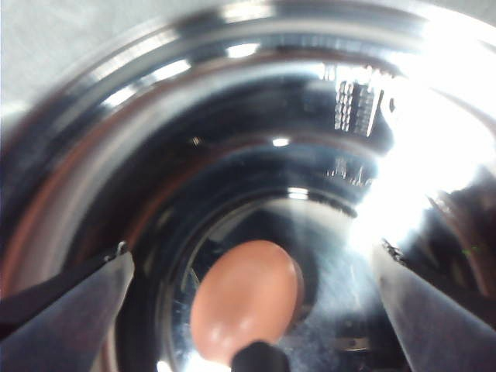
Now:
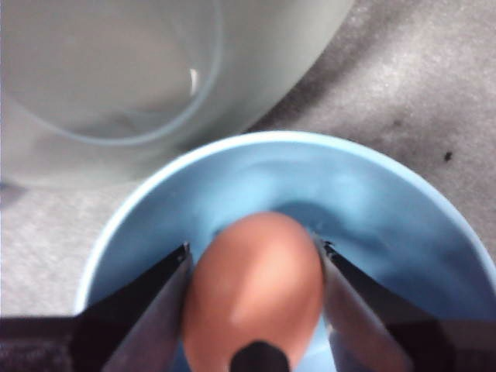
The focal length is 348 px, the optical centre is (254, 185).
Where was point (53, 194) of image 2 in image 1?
out of view
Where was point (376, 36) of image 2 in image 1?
out of view
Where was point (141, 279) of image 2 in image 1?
on the gripper
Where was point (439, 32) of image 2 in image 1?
out of view
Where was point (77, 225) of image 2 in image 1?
out of view
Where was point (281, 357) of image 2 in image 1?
on the gripper
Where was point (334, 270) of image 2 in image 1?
on the gripper
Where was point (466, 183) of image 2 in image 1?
out of view
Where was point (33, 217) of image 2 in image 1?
out of view
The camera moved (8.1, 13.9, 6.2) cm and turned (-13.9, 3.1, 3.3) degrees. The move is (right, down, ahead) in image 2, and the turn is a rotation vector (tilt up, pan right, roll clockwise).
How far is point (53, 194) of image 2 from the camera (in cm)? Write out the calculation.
Match in image 1: out of view, so can't triangulate
Depth by eye ≈ 17.1 cm
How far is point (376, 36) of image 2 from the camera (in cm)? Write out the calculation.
Match in image 1: out of view, so can't triangulate
Depth by eye ≈ 15.0 cm
